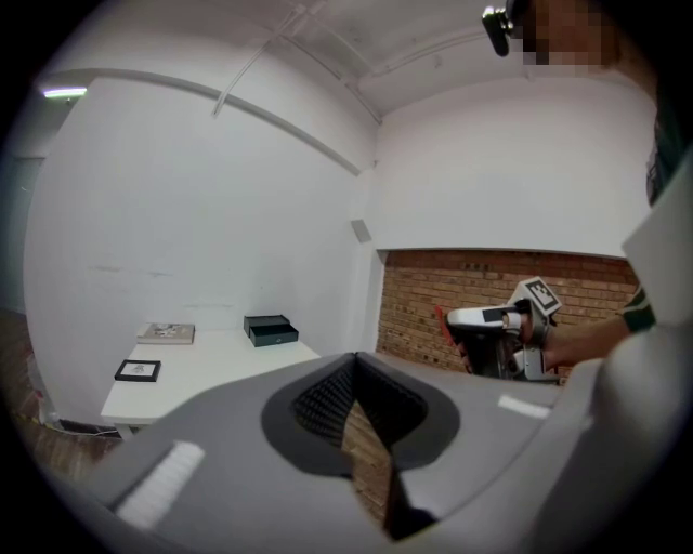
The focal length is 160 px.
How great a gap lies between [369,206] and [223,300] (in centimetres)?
127.9

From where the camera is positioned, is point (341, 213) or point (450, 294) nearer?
point (450, 294)

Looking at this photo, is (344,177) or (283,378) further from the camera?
(344,177)

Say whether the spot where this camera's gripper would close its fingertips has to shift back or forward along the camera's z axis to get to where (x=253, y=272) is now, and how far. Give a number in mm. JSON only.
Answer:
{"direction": "forward", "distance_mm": 771}

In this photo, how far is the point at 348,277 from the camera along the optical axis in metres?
1.44

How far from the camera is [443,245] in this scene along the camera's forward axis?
1.04m

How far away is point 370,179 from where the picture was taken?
4.350ft

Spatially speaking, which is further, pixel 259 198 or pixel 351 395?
pixel 259 198

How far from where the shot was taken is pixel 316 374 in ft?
0.26

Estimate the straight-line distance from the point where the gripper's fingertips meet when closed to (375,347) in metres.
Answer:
1.58

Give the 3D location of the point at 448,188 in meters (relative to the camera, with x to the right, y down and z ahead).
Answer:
(0.757, -0.654, 1.020)

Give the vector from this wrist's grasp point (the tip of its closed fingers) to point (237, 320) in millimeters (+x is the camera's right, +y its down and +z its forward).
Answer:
(-637, 204, 709)

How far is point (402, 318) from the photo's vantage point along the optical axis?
136.1cm

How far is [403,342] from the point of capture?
1.32m

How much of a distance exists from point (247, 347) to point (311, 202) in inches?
39.50

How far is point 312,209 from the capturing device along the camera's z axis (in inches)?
44.45

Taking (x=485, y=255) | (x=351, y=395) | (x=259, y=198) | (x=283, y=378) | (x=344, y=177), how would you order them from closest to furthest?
(x=283, y=378)
(x=351, y=395)
(x=259, y=198)
(x=485, y=255)
(x=344, y=177)

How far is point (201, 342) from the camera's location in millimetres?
577

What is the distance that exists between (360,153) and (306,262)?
116.6 centimetres

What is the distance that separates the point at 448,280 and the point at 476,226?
44.0 cm

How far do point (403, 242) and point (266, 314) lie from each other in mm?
1120

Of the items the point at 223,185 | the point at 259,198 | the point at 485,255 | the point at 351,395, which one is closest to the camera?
the point at 351,395

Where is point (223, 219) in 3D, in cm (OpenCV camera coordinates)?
(-66.6, -30.8, 73.2)

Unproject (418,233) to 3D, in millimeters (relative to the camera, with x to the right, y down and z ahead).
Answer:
(545, -330, 1172)

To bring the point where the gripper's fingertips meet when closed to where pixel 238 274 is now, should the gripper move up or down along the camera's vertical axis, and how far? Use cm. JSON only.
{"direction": "up", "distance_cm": 6.4}

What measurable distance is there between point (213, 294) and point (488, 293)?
5.561 feet

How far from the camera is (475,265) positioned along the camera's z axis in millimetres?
992
